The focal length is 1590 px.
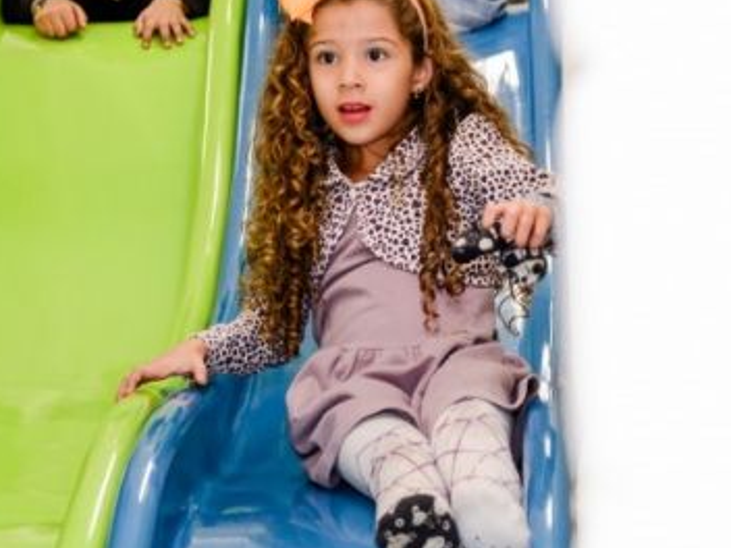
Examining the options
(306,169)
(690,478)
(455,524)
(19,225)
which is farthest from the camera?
(19,225)

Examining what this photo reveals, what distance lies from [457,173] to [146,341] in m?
0.38

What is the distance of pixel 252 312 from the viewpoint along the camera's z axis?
131cm

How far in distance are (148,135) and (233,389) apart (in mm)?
387

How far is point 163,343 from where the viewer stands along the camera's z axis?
1498 millimetres

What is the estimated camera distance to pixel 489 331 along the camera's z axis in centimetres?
128

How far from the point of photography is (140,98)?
168 centimetres

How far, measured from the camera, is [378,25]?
134 centimetres

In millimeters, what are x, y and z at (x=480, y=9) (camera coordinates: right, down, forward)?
(124, -285, 1700)

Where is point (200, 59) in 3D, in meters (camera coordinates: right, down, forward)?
(-0.18, -0.23, 1.70)

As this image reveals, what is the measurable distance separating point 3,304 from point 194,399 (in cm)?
39

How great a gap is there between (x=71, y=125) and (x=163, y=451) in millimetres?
636

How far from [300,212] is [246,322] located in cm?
11

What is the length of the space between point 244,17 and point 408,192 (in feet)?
1.57

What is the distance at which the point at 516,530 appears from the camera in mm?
1018

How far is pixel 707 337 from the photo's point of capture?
0.30 meters

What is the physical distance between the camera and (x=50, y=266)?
157cm

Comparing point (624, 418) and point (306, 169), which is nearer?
point (624, 418)

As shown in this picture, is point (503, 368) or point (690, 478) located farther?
point (503, 368)

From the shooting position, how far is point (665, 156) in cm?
30

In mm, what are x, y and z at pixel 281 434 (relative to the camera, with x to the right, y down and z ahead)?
(-73, 138, 1368)

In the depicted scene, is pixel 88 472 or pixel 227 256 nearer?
pixel 88 472

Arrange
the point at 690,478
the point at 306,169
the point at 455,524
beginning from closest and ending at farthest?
1. the point at 690,478
2. the point at 455,524
3. the point at 306,169
